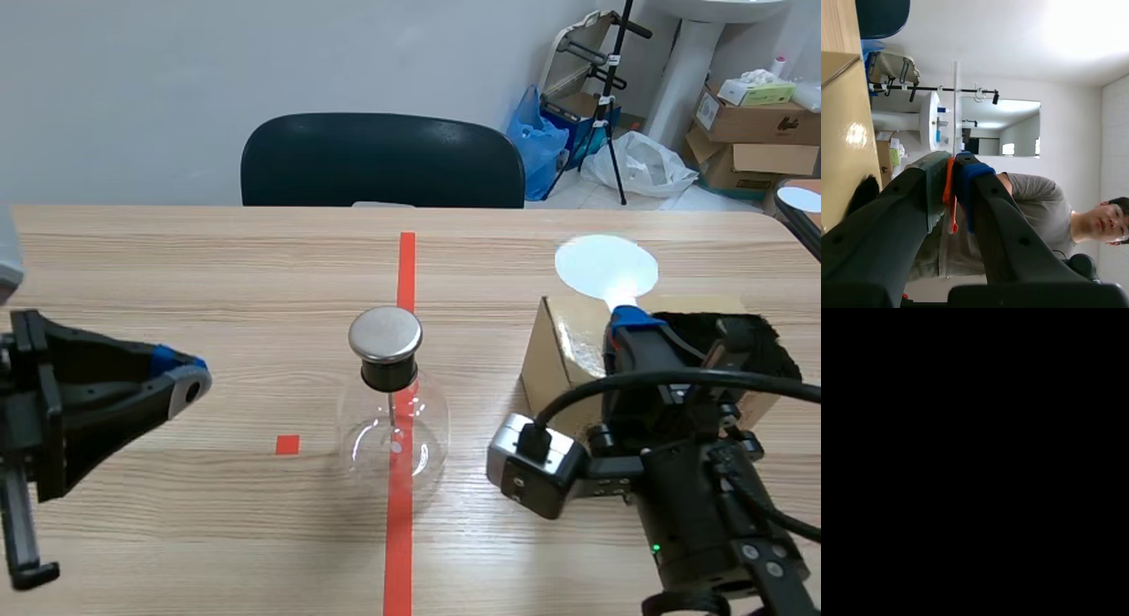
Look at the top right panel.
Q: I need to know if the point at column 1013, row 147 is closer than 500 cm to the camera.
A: Yes.
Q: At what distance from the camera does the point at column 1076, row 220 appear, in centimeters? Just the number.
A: 102.6
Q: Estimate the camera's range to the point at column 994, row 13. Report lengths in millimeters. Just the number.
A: 1473
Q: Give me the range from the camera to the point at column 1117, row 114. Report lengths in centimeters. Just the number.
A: 228.8
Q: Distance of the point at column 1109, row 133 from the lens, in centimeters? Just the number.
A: 239.9
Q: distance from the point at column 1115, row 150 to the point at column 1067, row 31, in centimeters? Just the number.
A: 125.8
